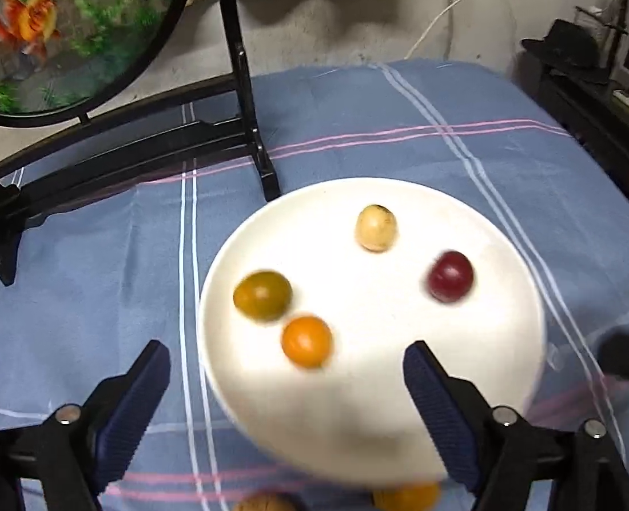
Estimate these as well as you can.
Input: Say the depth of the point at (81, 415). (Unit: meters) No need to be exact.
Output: Roughly 0.07m
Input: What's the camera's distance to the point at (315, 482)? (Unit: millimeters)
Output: Roughly 196mm
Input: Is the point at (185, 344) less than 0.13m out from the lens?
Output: No
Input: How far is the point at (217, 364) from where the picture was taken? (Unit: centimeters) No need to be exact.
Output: Roughly 22cm
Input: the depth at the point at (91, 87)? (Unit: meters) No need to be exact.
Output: Roughly 0.26m
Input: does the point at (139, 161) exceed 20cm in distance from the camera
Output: Yes
